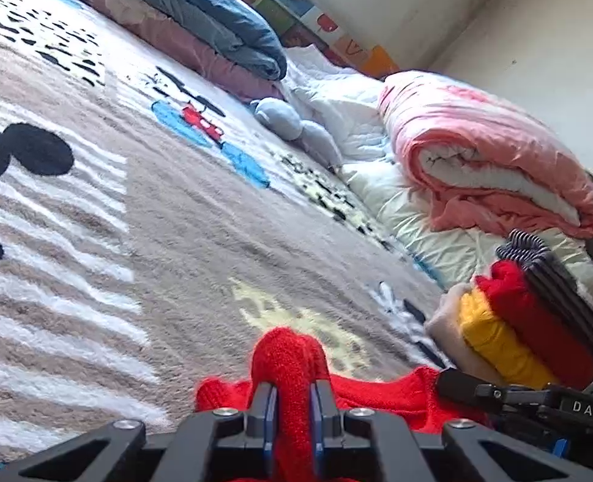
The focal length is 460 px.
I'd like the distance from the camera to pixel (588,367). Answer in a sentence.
I'd estimate 48.7cm.

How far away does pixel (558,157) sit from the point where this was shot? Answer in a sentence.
It's roughly 98.6cm from the lens.

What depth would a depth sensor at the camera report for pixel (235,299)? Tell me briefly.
Depth: 29.3cm.

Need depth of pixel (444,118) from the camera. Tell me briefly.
96.2cm from the camera.

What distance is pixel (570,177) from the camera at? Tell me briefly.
99.2cm or so.

